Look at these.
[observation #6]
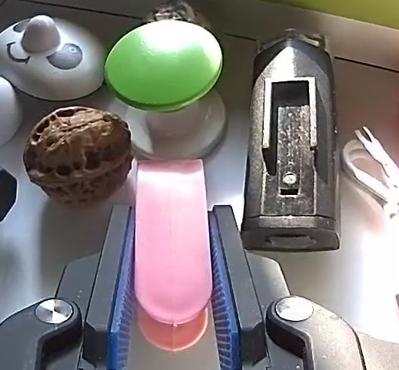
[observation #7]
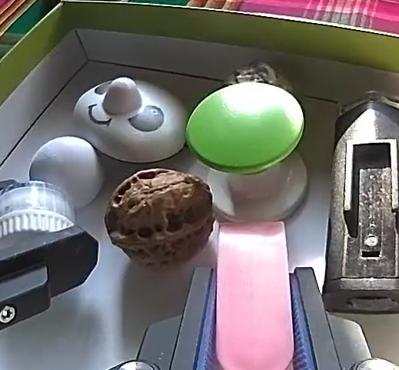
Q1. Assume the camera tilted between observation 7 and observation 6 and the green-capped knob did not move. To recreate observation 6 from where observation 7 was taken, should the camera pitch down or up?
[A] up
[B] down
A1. [B] down

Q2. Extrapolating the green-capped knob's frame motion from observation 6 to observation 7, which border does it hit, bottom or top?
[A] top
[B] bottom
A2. [B] bottom

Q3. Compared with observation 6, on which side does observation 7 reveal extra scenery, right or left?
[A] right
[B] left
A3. [B] left

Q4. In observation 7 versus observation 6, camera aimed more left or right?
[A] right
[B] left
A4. [B] left

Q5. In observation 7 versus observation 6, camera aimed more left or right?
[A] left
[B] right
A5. [A] left

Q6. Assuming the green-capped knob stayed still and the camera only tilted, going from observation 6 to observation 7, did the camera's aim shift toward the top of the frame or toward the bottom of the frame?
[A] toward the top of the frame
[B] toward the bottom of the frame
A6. [A] toward the top of the frame

